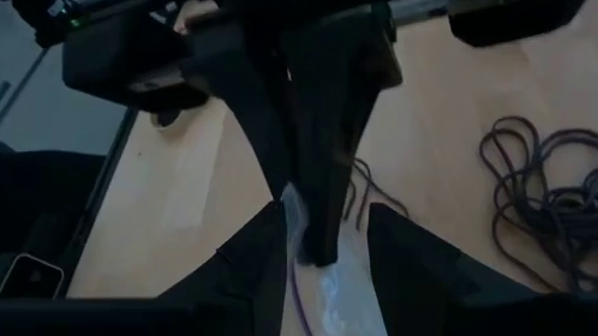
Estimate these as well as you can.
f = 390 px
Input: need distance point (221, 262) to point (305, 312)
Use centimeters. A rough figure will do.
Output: Around 19 centimetres.
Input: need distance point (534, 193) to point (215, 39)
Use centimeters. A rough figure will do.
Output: Around 21 centimetres.
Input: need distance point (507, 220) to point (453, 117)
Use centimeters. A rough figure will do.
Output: Around 9 centimetres.
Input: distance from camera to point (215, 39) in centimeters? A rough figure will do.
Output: Around 13 centimetres.
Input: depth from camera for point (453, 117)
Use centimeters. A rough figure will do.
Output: Around 29 centimetres.
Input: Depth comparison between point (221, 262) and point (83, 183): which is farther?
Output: Point (83, 183).
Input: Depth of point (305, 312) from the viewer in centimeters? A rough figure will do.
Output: Around 24 centimetres.
